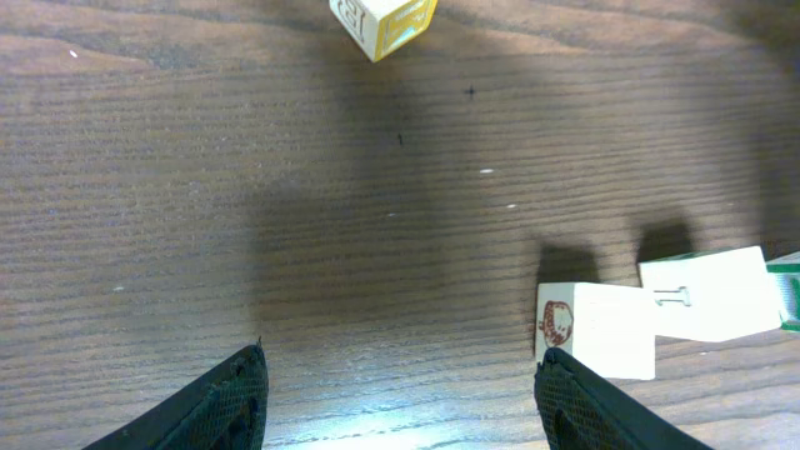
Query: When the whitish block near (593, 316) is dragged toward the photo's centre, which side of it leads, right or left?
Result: Left
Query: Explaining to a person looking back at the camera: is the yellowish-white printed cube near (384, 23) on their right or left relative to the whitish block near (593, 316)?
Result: Right
